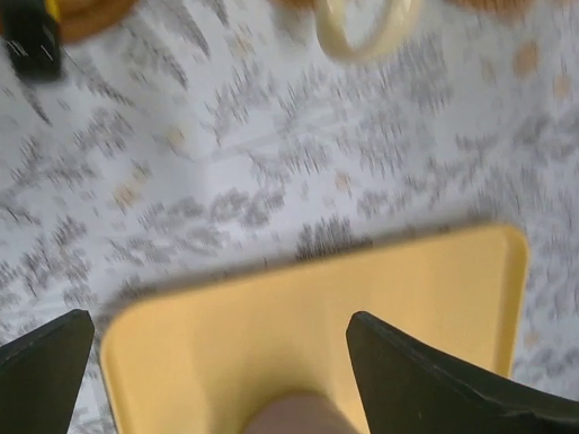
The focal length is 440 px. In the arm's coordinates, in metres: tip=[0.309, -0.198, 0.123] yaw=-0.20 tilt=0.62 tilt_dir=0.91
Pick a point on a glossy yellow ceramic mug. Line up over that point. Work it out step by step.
Glossy yellow ceramic mug: pixel (367, 51)
Spot straight below the gripper: (162, 235)
Offset right in the picture ≈ 0.076 m
Offset up in the picture ≈ 0.090 m
Picture right, in the arm's axes = (cos(yaw), sin(yaw)) = (cos(-0.20), sin(-0.20)) = (0.980, -0.199)
Picture up, in the arm's axes = (-sin(yaw), cos(yaw)) = (0.199, 0.980)
Move = offset right × picture right + offset up × picture up = 0.076 × (0.980, -0.199) + 0.090 × (0.199, 0.980) = (0.092, 0.073) m
Target = tip + move = (0.309, -0.198) + (0.092, 0.073) = (0.401, -0.125) m
Length of the move = √(0.092² + 0.073²) = 0.117 m
Lined up before moving (within 0.02 m)? 0.117 ≥ 0.02, so no
